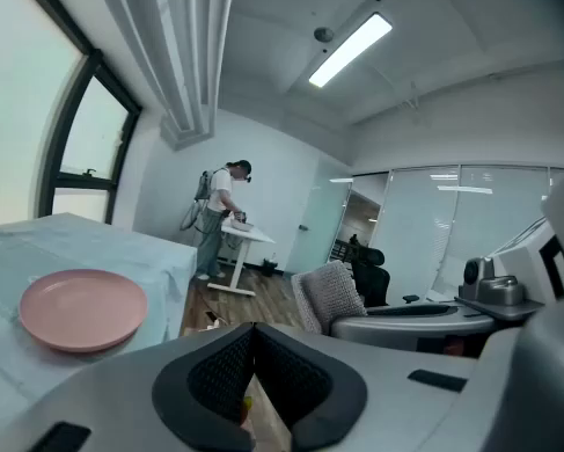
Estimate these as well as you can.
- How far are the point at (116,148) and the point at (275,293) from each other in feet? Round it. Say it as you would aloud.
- Nine feet.
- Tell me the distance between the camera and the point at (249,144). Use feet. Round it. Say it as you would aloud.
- Nine feet.
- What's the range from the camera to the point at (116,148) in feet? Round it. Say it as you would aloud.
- Four feet.
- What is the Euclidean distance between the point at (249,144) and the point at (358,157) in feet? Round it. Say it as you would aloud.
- Seven feet.
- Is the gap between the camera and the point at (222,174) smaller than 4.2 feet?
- No.
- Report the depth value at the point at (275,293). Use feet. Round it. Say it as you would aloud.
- Eight feet.
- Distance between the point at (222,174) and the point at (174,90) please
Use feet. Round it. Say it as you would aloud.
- Four feet.
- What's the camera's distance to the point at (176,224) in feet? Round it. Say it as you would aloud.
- Eight feet.
